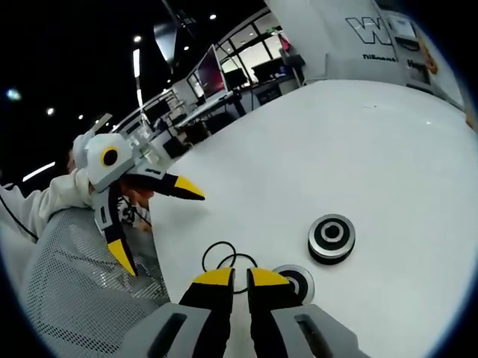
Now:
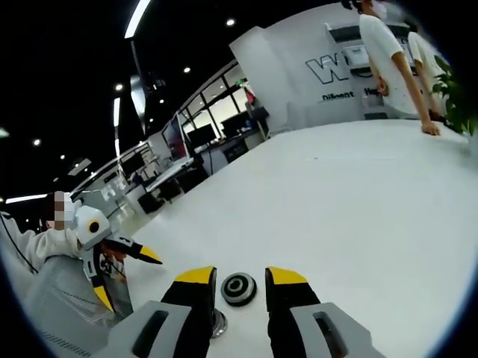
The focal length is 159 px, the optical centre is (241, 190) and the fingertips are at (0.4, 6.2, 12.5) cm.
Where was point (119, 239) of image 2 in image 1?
[146, 171]
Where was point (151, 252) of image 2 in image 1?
[189, 184]
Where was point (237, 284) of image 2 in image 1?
[334, 230]
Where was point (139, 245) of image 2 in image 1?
[173, 176]
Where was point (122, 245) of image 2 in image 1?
[149, 179]
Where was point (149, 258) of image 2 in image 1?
[187, 192]
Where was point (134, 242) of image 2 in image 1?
[165, 173]
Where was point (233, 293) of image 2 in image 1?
[327, 242]
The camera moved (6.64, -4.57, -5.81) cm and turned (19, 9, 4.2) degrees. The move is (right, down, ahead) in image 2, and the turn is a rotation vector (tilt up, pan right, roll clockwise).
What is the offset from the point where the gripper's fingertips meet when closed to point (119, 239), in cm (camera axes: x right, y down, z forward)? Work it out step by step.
Same point in image 1: (146, 171)
Lens distortion: too large to triangulate
Depth by eye ≈ 23.2 cm
Right of the camera ≈ -23.6 cm
Down from the camera ≈ 9.4 cm
From the fingertips = (right, down, depth) - fingertips = (-23.6, 9.4, 23.2) - (0.4, 6.2, 12.5) = (-24.0, 3.2, 10.7) cm
Between the fingers? no
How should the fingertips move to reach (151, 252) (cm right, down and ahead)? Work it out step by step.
Same point in image 1: (189, 184)
Lens distortion: too large to triangulate
Depth by eye ≈ 24.7 cm
Right of the camera ≈ -16.9 cm
Down from the camera ≈ 11.6 cm
From the fingertips = (right, down, depth) - fingertips = (-16.9, 11.6, 24.7) - (0.4, 6.2, 12.5) = (-17.3, 5.4, 12.2) cm
Between the fingers? no
